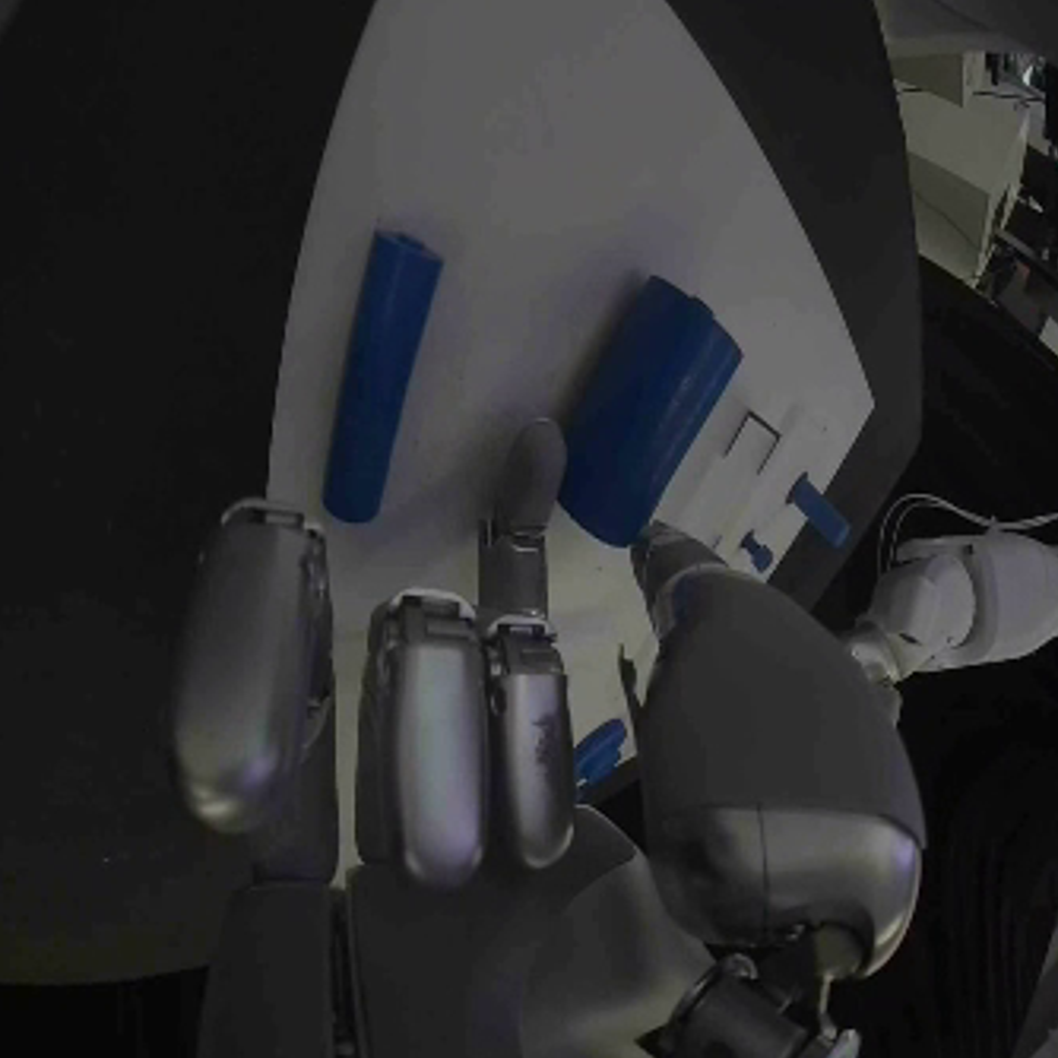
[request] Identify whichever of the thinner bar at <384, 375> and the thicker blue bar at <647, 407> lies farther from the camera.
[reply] The thicker blue bar, by depth.
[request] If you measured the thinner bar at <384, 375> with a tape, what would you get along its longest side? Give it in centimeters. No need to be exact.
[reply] I'd put the thinner bar at <384, 375> at 5 centimeters.
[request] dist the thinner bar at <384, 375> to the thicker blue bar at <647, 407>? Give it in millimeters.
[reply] About 65 millimeters.
